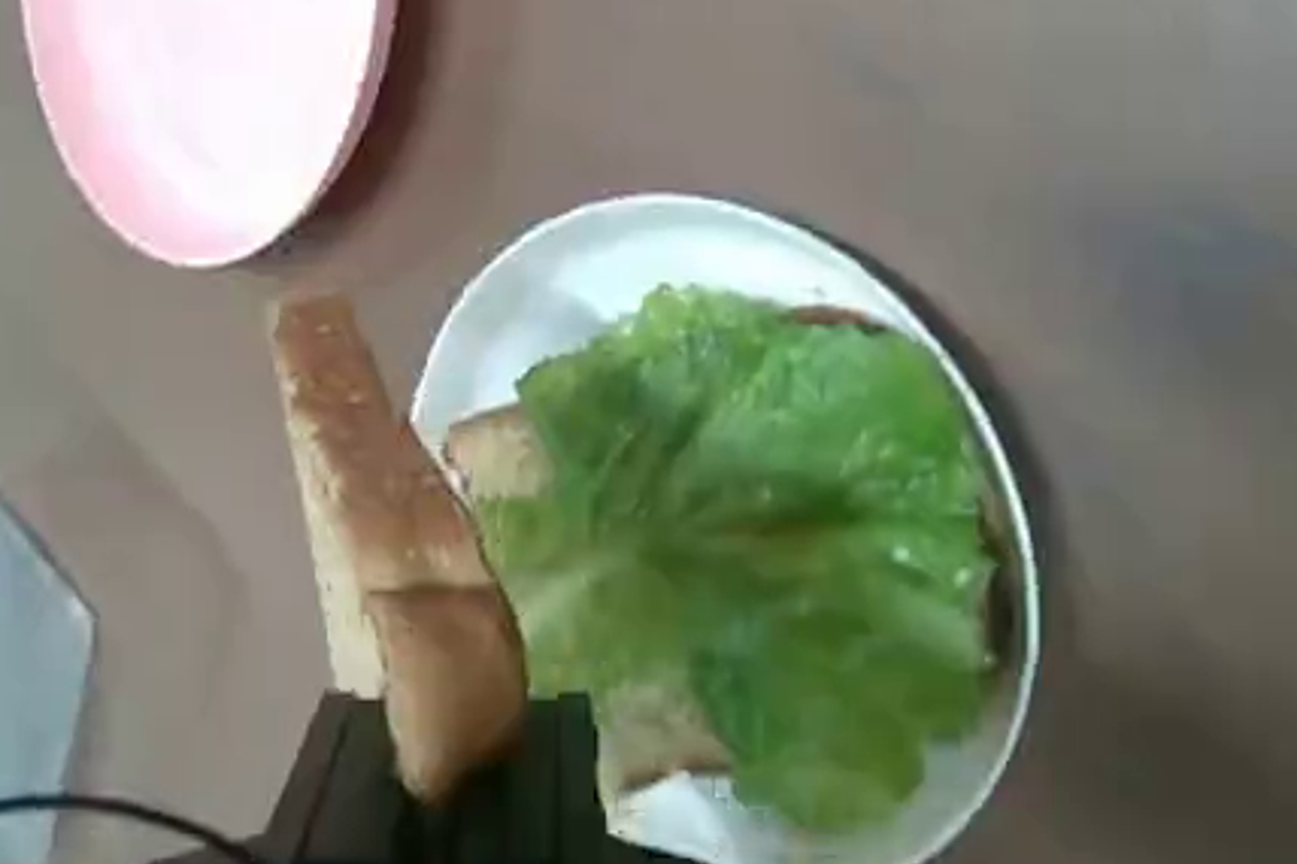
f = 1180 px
Edge to edge, how wide is the green lettuce leaf?

0.109 meters

If you measured from the camera, would the green lettuce leaf or the small white plate be closer?

the green lettuce leaf

